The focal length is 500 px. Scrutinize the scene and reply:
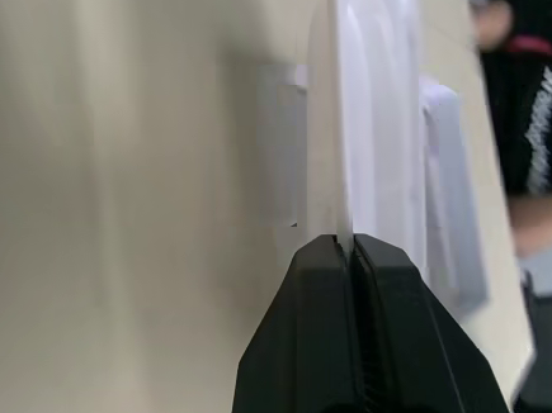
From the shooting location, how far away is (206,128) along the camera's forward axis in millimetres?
191

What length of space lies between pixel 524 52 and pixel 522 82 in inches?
2.27

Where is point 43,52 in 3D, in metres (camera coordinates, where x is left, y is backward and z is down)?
(0.065, -0.141, -0.043)

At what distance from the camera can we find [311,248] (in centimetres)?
8.6

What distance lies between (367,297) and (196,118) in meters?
0.131

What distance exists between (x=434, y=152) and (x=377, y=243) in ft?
1.070

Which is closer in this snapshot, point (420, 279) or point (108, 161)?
point (420, 279)

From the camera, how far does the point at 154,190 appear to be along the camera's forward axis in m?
0.167

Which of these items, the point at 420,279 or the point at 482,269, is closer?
the point at 420,279

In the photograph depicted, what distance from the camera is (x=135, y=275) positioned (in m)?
0.156

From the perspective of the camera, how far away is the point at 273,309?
7.1cm

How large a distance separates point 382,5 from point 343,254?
0.386ft

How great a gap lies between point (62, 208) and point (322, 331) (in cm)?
10.1

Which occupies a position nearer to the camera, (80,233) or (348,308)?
(348,308)

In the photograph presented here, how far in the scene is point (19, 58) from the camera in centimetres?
13.5

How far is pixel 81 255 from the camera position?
0.142m

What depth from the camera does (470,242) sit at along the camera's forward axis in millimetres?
401

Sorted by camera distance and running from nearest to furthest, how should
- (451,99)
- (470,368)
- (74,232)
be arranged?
1. (470,368)
2. (74,232)
3. (451,99)

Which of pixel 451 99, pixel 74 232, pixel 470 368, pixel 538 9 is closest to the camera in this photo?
pixel 470 368

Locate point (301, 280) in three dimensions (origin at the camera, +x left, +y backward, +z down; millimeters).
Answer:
(-4, -74, 11)

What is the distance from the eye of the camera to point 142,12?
173 mm

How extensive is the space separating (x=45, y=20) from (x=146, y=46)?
0.036 metres

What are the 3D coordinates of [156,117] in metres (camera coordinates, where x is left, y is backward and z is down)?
(0.041, -0.172, -0.031)
